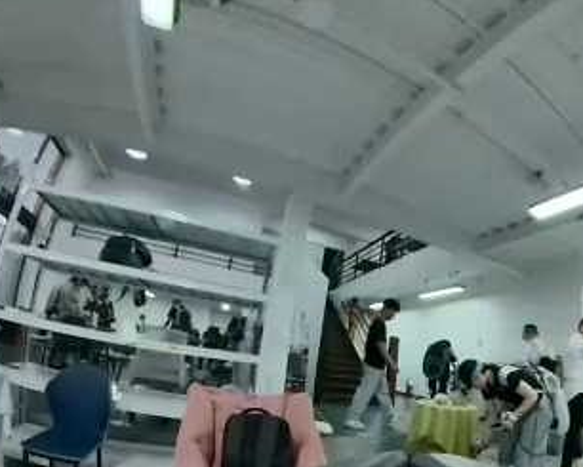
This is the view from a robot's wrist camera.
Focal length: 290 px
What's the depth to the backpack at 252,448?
~101 cm.

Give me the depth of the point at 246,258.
~280 cm.

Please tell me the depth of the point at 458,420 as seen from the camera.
~175 cm.

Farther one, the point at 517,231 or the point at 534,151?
The point at 517,231.

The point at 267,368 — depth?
~227 cm.

